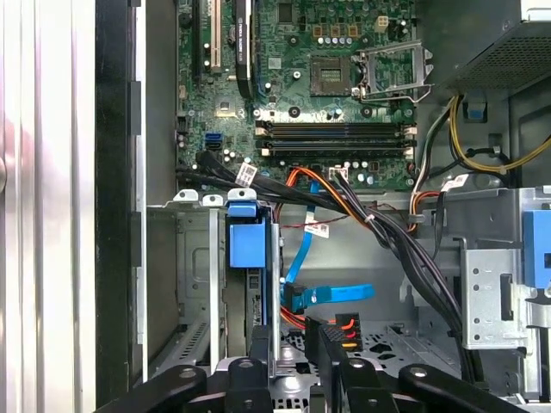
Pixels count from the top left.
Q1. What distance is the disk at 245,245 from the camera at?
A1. 21.0 cm.

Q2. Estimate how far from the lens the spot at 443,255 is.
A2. 36.3 cm.

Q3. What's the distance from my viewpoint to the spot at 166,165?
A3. 31.1 cm.

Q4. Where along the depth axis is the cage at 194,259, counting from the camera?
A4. 36.5 cm.

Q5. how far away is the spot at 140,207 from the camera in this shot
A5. 19.9 cm.

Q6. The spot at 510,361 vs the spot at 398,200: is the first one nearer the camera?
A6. Yes.

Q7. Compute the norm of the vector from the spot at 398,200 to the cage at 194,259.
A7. 22.5 cm.

